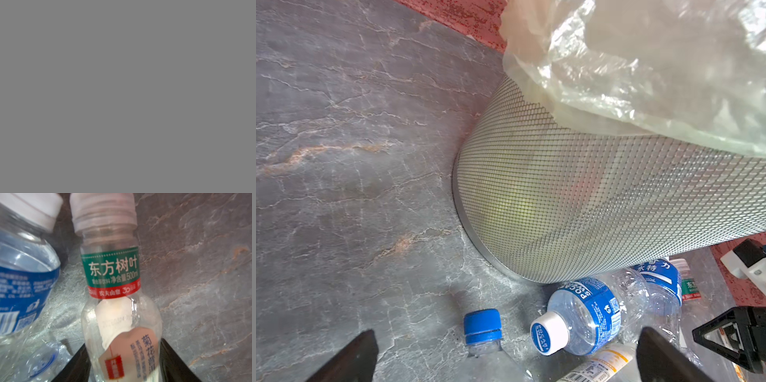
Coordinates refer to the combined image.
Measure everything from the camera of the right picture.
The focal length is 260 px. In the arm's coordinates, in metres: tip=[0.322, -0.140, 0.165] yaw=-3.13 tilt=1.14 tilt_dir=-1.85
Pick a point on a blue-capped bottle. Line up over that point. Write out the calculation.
Blue-capped bottle: at (483, 326)
Where the gripper would land: (395, 367)
Gap right in the picture: about 0.050 m
Gap up in the picture: about 0.024 m
Picture right, in the arm's axes = (cos(yaw), sin(yaw)) = (cos(-3.13), sin(-3.13)) = (-1.000, -0.012)
Picture up, in the arm's axes = (-sin(yaw), cos(yaw)) = (0.012, -1.000)
Move = gap right * picture right + gap up * picture up = 0.050 * (-1.000, -0.012) + 0.024 * (0.012, -1.000) = (-0.050, -0.025) m
New position = tip + move = (0.322, -0.140) + (-0.050, -0.025) = (0.272, -0.165) m
Distance to move = sqrt((-0.050)^2 + (-0.025)^2) = 0.056 m
Lined up before the move (within 0.02 m)? 0.056 >= 0.02, so no
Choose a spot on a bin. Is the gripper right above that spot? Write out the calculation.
Bin: at (621, 204)
Where the gripper would land: (395, 367)
Gap right in the picture: about 0.084 m
Gap up in the picture: about 0.079 m
Picture right, in the arm's axes = (cos(yaw), sin(yaw)) = (cos(-3.13), sin(-3.13)) = (-1.000, -0.012)
Picture up, in the arm's axes = (-sin(yaw), cos(yaw)) = (0.012, -1.000)
Move = gap right * picture right + gap up * picture up = 0.084 * (-1.000, -0.012) + 0.079 * (0.012, -1.000) = (-0.083, -0.080) m
New position = tip + move = (0.322, -0.140) + (-0.083, -0.080) = (0.239, -0.220) m
Distance to move = sqrt((-0.083)^2 + (-0.080)^2) = 0.115 m
Lined up (within 0.02 m)? 0.115 >= 0.02, so no
